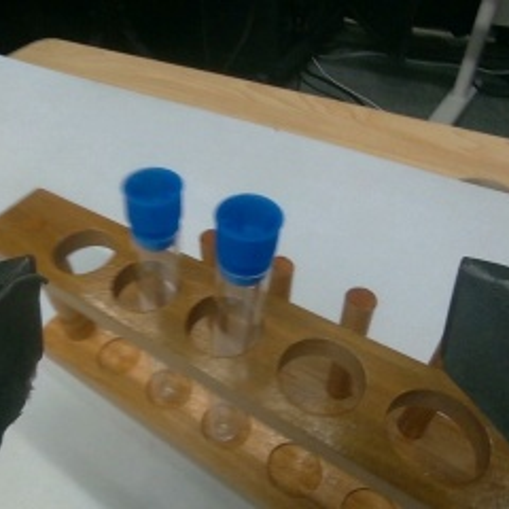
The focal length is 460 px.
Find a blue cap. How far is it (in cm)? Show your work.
Pixel: (249, 215)
Edge pixels: (250, 196), (250, 283)
Span in the image = 283 - 196 = 87 px
Actual span ~ 2.1 cm
Distance = focal length * actual span / span in the image = 460 * 2.1 / 87 = 11.1 cm
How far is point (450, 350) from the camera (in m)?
0.086
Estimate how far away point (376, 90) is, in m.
1.647
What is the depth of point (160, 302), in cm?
14.5
